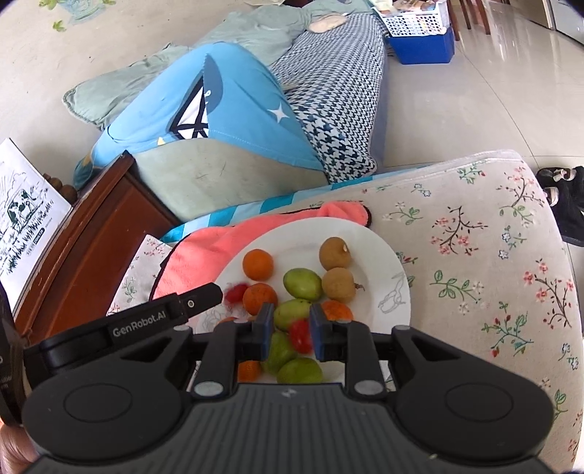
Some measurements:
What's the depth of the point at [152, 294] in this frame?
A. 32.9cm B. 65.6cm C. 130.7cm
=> A
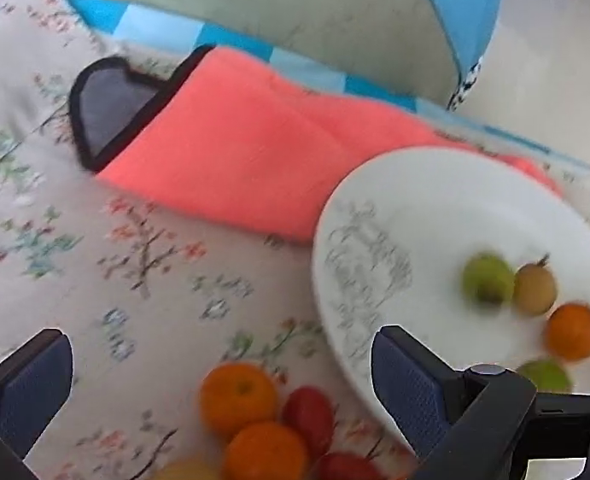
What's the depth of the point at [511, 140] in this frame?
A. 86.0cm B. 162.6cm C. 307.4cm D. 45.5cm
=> D
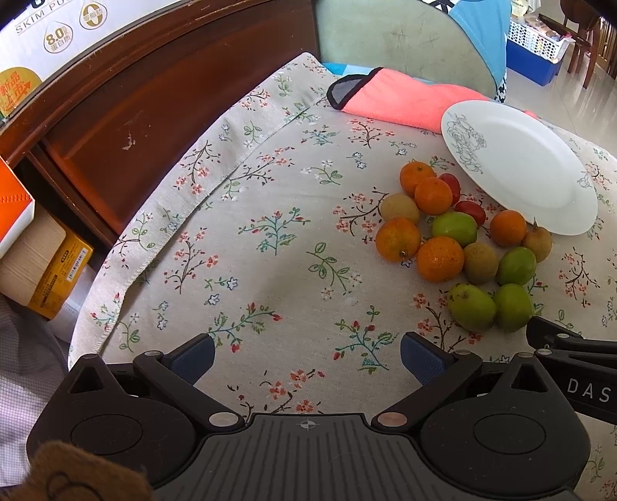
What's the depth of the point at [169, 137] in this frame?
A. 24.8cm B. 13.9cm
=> A
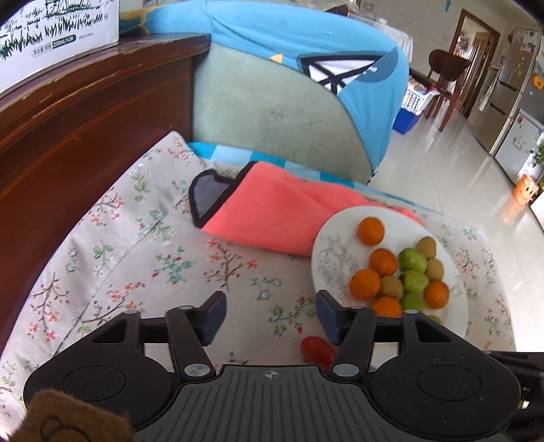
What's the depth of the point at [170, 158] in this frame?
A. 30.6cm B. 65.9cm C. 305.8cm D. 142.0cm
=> A
